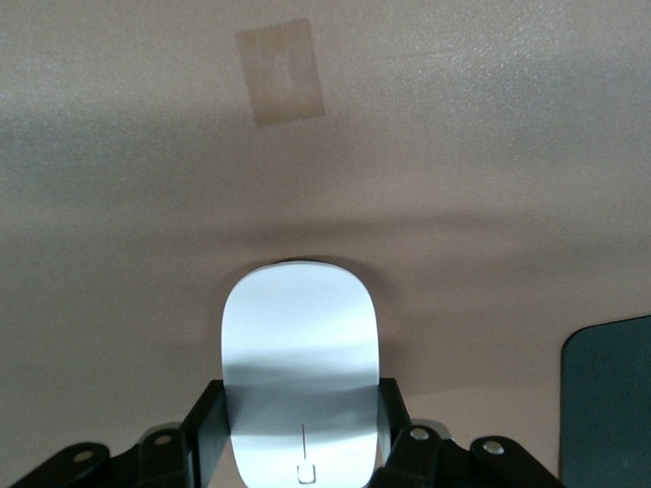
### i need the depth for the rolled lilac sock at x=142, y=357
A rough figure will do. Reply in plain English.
I don't see the rolled lilac sock anywhere in the frame.

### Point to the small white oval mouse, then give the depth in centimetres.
x=300, y=371, 15 centimeters

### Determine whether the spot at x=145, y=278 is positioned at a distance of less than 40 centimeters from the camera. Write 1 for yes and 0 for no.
1

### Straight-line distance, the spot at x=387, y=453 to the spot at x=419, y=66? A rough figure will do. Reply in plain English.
The distance is about 13 centimeters.

